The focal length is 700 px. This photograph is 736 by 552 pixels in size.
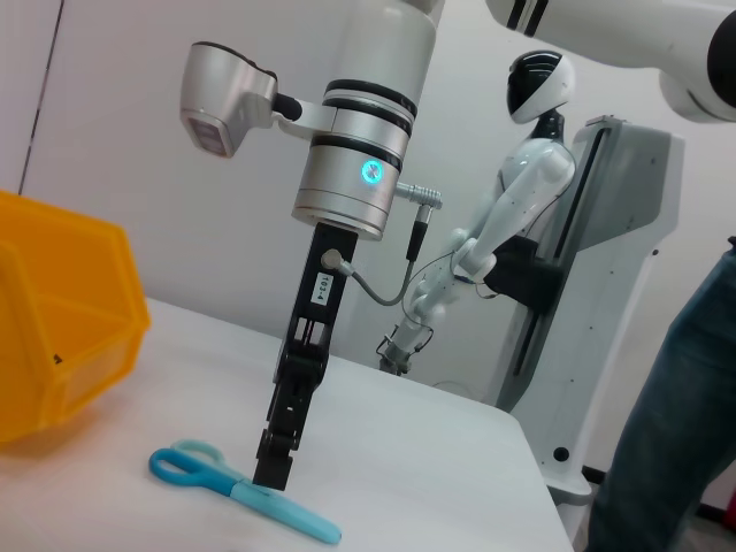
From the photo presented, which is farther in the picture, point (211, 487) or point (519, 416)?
point (519, 416)

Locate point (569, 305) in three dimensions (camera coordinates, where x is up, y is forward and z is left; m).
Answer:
(-0.074, 1.963, -0.585)

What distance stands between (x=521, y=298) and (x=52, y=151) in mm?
1439

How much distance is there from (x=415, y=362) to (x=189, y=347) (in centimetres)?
195.3

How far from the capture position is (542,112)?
2.005 meters

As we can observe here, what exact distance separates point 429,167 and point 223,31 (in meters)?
1.720

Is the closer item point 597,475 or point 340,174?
point 340,174

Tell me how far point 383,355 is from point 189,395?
5.134 feet

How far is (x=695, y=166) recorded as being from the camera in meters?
2.457

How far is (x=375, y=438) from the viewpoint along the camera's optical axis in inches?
22.55

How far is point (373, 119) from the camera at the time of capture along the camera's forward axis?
0.370 metres

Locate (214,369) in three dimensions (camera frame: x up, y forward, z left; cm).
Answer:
(-8.1, 62.0, 12.9)

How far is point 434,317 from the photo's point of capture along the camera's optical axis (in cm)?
194.1

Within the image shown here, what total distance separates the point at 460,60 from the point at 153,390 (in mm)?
2060

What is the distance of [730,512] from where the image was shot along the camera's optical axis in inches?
110.76

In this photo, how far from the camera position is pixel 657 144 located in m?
1.871

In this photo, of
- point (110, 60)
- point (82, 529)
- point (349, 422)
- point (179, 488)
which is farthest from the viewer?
point (110, 60)

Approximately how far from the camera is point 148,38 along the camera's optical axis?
0.768 metres

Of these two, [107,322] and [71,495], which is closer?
[71,495]

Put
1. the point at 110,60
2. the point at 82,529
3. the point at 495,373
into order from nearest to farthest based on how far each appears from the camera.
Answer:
1. the point at 82,529
2. the point at 110,60
3. the point at 495,373

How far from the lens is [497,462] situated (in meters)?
0.601

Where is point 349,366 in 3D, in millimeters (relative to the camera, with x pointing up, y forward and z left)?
(-94, 749, 12)

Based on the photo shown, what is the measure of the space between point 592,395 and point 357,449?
1614mm
